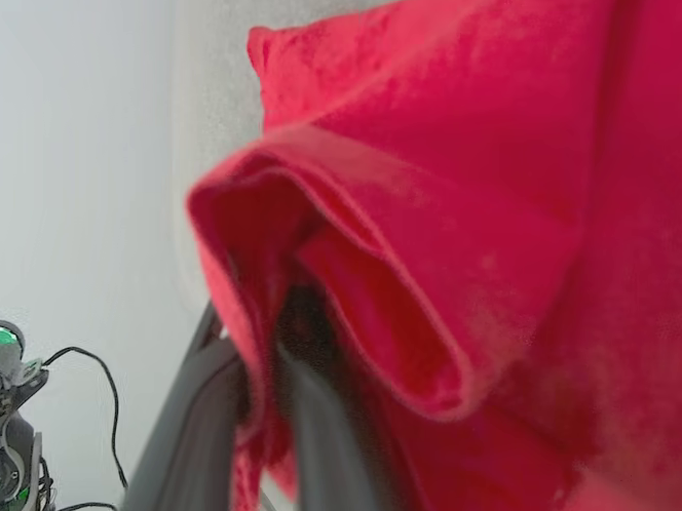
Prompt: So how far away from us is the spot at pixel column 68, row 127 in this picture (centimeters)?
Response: 68.0 cm

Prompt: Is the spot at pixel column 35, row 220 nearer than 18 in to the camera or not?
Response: nope

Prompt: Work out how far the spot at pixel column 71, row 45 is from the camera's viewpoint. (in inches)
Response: 26.6 in

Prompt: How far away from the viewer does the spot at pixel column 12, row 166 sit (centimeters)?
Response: 65.1 cm

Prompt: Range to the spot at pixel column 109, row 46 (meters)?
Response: 0.692 m

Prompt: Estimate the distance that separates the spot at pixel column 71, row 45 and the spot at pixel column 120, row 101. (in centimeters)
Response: 10.5 cm

